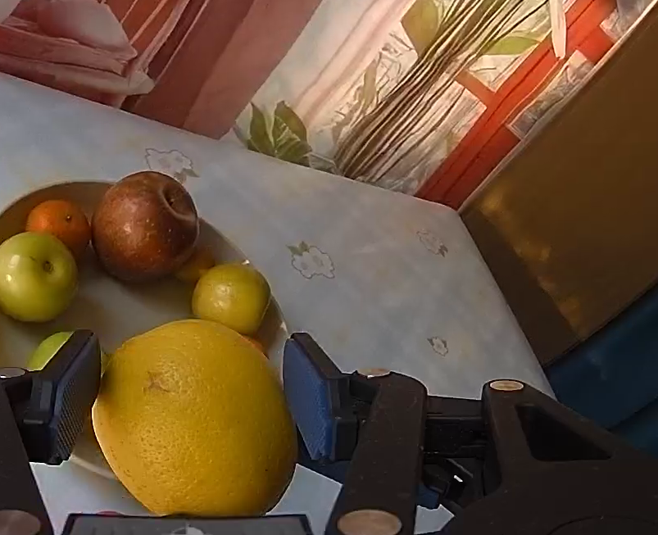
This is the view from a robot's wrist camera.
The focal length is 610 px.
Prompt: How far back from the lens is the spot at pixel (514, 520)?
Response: Close to 0.066 m.

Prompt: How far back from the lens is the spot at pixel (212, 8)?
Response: Close to 0.532 m.

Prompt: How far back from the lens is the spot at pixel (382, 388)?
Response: Close to 0.109 m.

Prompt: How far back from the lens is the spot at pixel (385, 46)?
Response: Close to 0.634 m.

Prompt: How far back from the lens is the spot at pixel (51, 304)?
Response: Close to 0.277 m.

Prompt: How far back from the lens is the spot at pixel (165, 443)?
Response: Close to 0.135 m.

